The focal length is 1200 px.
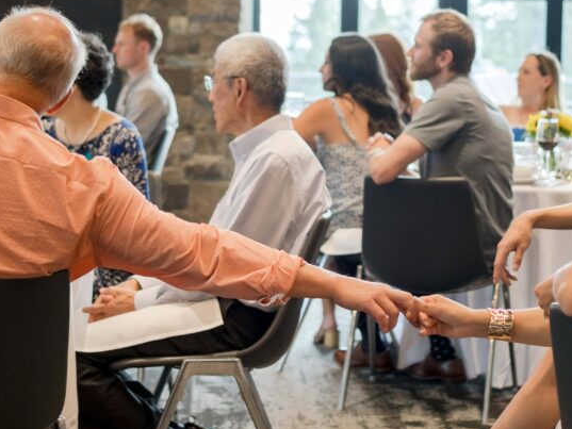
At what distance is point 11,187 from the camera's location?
221 centimetres

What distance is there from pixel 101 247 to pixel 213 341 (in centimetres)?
76

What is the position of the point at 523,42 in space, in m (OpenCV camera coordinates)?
(1.85, -1.34, 9.25)

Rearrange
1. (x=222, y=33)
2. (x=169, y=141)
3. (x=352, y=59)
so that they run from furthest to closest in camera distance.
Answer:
(x=222, y=33), (x=169, y=141), (x=352, y=59)

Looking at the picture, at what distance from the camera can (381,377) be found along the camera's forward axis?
4932 mm

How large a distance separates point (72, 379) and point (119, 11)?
19.0 feet

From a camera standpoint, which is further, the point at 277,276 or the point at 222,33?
the point at 222,33

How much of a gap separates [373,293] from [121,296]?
101cm

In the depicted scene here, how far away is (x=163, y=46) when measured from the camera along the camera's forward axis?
8252 mm

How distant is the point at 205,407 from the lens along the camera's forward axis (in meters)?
4.43

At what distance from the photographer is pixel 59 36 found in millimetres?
2340

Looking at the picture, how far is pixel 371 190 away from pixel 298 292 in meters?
1.89

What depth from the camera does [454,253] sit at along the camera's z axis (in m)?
4.21

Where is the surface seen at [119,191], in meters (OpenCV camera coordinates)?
(-0.31, -0.04, 2.32)

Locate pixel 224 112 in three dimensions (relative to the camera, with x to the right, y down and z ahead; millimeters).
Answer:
(-173, -288, 3402)

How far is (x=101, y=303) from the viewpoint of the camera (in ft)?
10.5

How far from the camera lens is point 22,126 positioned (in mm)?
2282

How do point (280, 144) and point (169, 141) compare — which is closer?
point (280, 144)

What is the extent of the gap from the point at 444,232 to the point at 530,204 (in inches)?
36.7

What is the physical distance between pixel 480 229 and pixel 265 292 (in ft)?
7.43

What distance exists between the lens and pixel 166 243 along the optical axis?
2339 mm

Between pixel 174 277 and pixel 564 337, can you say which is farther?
pixel 174 277

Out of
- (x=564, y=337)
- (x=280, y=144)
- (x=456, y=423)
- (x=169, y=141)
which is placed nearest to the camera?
(x=564, y=337)
